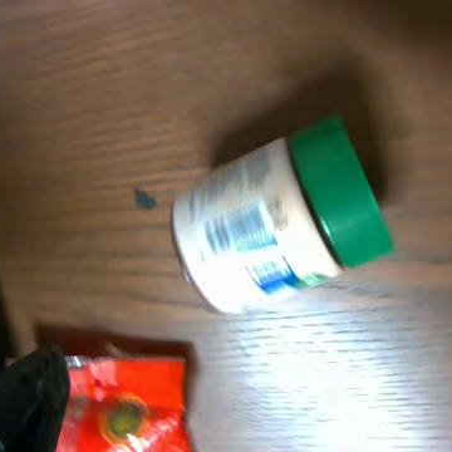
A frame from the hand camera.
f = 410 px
**In terms of actual size, which is smaller: the green lid or the jar?**
the green lid

**Keeping the camera still, which direction would the green lid have to move to be centred left-to-right in the image? Answer left or right.**
left

